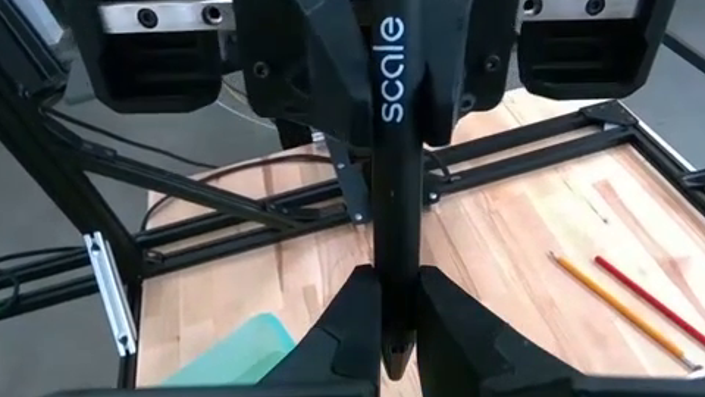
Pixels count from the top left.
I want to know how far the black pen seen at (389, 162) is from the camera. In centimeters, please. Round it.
9
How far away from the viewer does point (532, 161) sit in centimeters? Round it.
69
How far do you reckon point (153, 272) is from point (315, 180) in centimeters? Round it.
27
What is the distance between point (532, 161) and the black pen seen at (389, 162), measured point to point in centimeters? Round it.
65
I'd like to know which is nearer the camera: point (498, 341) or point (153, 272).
point (498, 341)
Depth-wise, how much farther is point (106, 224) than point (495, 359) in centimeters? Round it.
52
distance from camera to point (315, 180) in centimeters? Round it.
74
